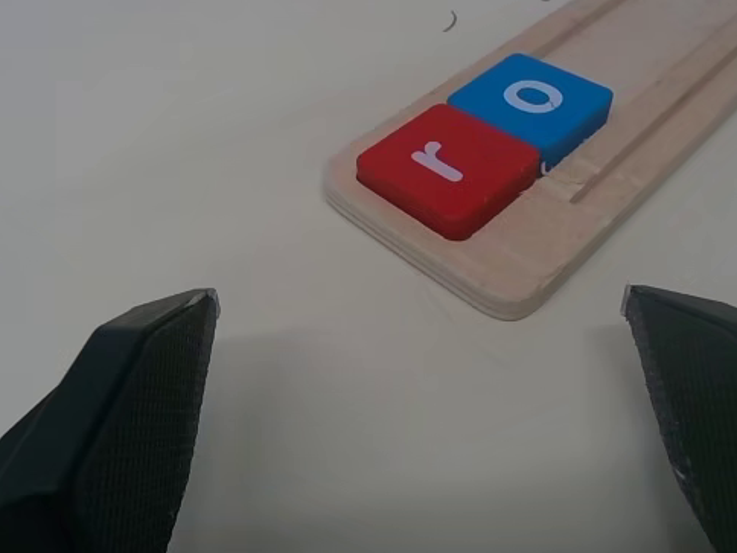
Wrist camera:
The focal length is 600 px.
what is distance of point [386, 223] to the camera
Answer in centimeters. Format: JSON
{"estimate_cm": 13.4}
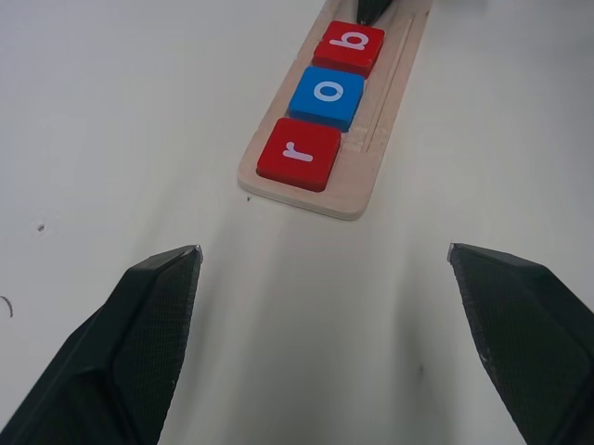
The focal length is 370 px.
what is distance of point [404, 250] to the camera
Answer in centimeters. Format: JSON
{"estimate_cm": 15.1}
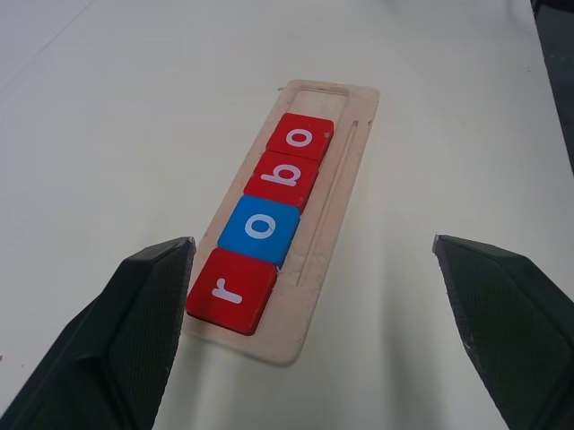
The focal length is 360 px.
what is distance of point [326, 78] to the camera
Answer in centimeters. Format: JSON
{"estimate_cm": 24.1}
